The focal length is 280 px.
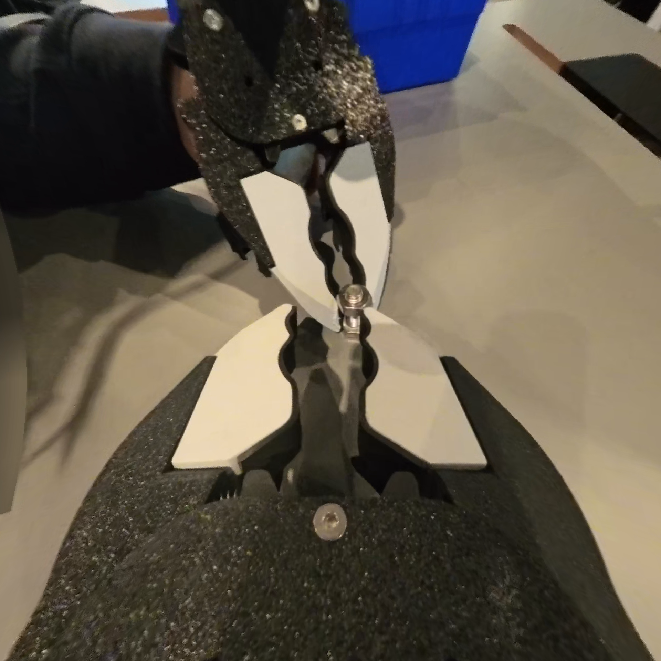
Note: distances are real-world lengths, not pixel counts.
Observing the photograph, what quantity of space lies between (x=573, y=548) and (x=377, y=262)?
13.0 cm

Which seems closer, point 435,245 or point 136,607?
point 136,607

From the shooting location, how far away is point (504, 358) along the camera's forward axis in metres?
0.16

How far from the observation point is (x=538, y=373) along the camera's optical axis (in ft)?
0.52

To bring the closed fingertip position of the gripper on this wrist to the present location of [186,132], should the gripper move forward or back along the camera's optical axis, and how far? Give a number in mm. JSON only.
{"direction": "forward", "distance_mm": 19}

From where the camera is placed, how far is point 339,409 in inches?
6.03

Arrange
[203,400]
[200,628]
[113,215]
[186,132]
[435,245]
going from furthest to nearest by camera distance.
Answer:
1. [113,215]
2. [435,245]
3. [186,132]
4. [203,400]
5. [200,628]

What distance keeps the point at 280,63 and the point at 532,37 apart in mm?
458

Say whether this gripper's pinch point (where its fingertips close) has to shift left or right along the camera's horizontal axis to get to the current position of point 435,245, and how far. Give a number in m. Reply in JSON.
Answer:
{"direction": "right", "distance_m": 0.077}

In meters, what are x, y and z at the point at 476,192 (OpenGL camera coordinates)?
(0.120, 0.114, -0.229)

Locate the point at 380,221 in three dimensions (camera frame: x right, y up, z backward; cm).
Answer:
(2.7, 5.8, -14.8)

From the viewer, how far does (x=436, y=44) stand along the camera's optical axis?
0.27 meters

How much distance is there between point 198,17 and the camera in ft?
0.34

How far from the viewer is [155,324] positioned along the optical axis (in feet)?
0.59

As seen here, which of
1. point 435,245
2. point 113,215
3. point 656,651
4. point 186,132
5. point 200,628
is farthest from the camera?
point 113,215

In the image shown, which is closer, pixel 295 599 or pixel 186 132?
pixel 295 599

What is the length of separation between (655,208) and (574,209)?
0.06 m

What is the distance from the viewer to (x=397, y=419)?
0.234 feet

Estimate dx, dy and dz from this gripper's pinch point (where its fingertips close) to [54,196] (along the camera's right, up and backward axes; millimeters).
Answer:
(-206, 90, -65)

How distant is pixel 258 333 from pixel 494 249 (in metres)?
0.18

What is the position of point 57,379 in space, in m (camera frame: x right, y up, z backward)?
(-0.162, -0.029, -0.165)

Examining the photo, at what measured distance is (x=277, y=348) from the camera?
9.5cm

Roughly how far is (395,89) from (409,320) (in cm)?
28.4

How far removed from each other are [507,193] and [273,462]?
10.52 inches

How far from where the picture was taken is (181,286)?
0.19 meters

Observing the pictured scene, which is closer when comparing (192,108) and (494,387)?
(192,108)

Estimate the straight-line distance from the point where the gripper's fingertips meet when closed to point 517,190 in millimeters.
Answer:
205
